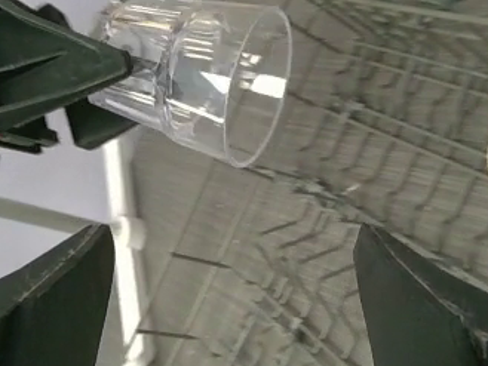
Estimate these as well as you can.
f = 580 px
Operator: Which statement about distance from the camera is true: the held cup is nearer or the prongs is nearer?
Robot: the held cup is nearer
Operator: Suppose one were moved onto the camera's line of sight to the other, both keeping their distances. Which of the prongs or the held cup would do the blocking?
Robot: the held cup
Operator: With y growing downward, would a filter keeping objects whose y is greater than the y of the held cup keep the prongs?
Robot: yes
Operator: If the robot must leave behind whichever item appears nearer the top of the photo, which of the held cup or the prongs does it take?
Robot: the prongs
